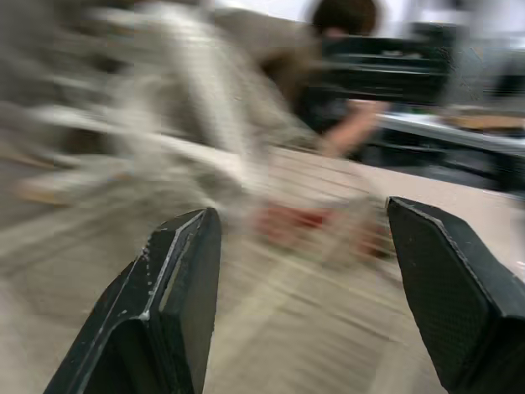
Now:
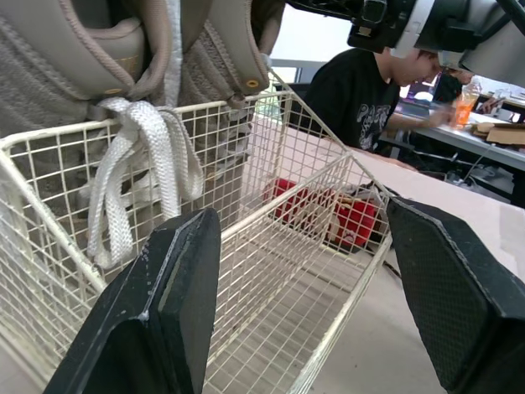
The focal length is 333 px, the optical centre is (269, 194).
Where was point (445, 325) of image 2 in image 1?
on the gripper
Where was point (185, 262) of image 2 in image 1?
on the gripper
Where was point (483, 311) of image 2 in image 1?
on the gripper
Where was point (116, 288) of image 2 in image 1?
on the gripper
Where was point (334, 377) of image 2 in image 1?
out of view
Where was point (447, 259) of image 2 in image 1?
on the gripper
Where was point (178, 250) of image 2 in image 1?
on the gripper
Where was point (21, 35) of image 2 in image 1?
out of view
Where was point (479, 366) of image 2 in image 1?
on the gripper
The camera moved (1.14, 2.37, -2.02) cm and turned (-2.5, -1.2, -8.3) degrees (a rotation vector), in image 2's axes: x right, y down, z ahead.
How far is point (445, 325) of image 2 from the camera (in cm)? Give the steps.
Same point in image 1: it moves with the camera, so can't triangulate
Depth by eye ≈ 6.8 cm
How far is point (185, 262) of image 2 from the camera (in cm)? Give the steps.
Same point in image 1: it moves with the camera, so can't triangulate
Depth by eye ≈ 6.7 cm
